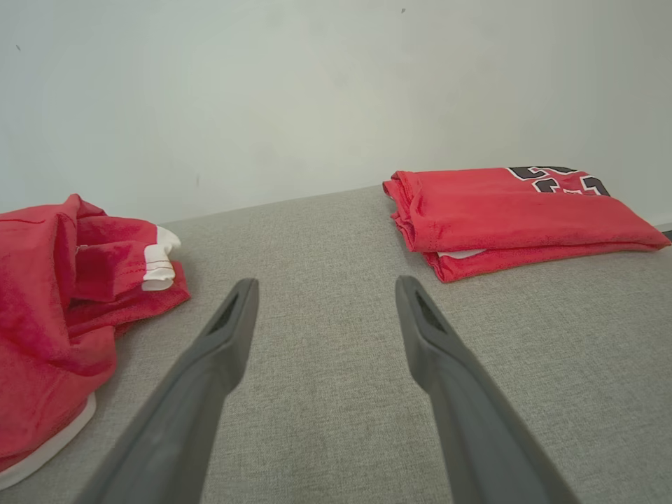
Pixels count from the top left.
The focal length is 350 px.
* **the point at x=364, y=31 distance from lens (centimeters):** 54.7
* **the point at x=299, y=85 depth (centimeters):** 57.0
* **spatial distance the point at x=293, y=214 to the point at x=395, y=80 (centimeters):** 33.1
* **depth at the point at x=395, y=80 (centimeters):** 58.2
